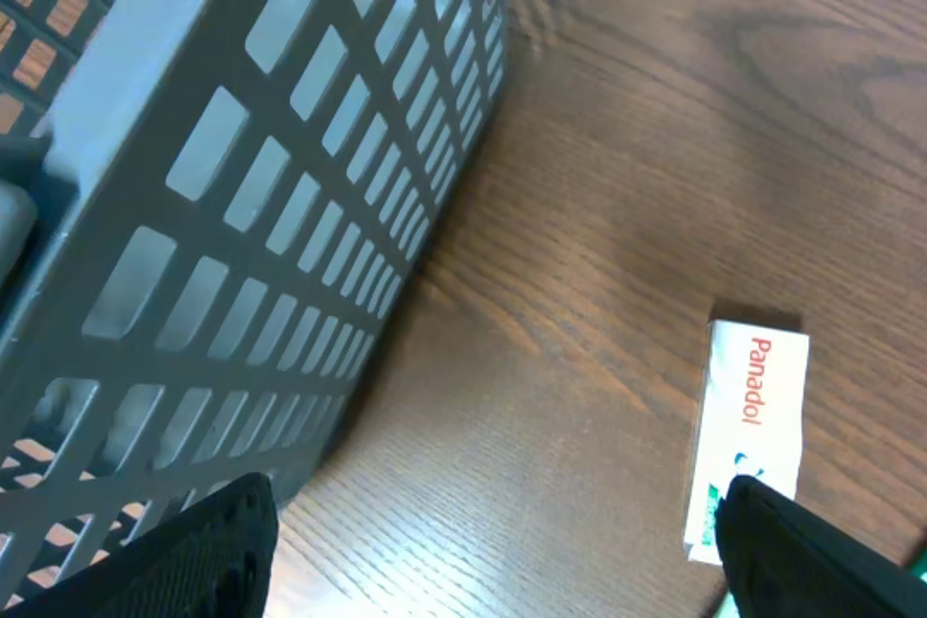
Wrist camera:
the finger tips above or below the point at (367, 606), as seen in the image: Above.
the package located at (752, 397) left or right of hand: Right.
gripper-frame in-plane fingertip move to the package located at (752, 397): Right by 14.0 centimeters, down by 10.1 centimeters.
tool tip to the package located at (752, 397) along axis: 17.7 centimeters.
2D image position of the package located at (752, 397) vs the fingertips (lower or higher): Higher.
